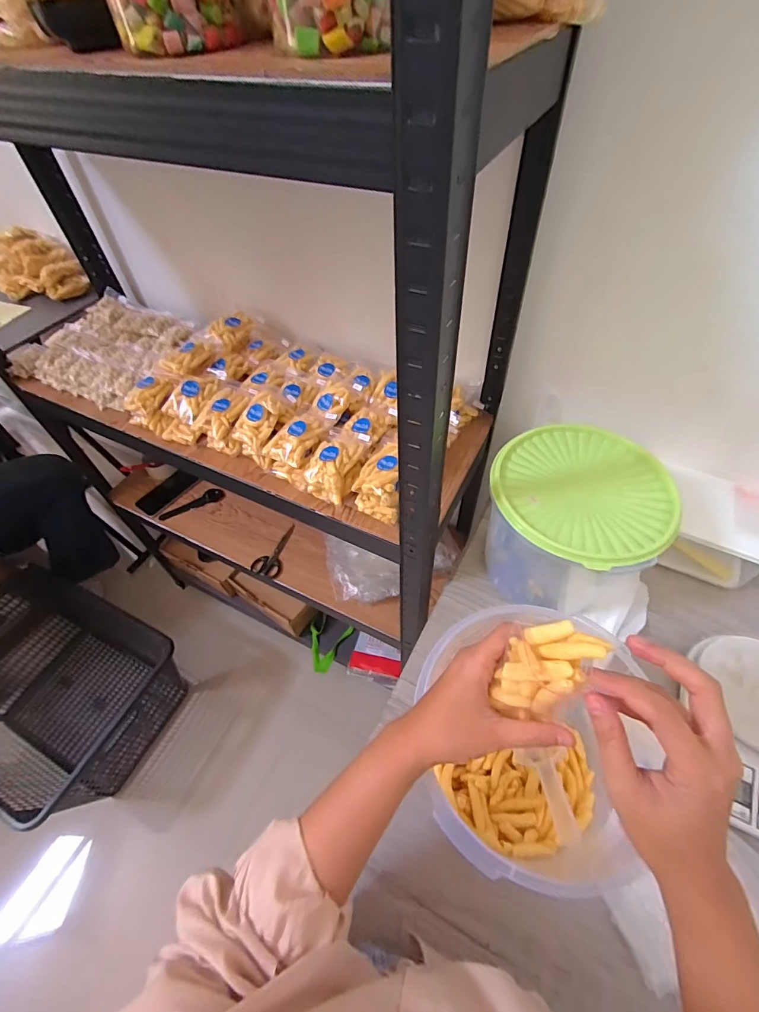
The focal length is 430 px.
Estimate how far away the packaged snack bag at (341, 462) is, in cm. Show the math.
Endpoints: (352, 432), (317, 499)
Real size ≈ 11.0 cm
Apparent size = √((352 − 317)² + (499 − 432)²) = 76 px
Depth = focal length × real size ÷ apparent size = 430 × 11.0 ÷ 76 = 62.2 cm
